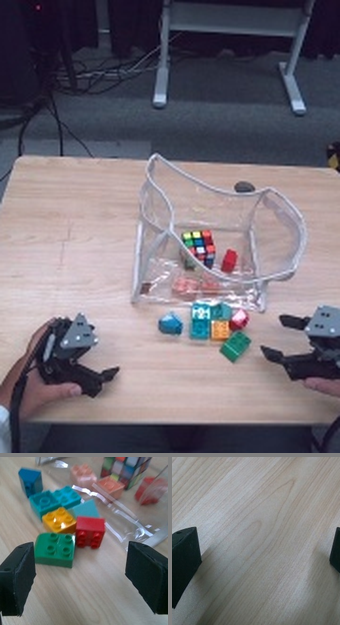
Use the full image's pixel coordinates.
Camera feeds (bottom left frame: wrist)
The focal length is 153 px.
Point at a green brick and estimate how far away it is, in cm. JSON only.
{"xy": [55, 550], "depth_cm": 15.8}
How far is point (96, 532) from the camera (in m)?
0.16
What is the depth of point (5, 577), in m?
0.07
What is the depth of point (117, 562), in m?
0.18
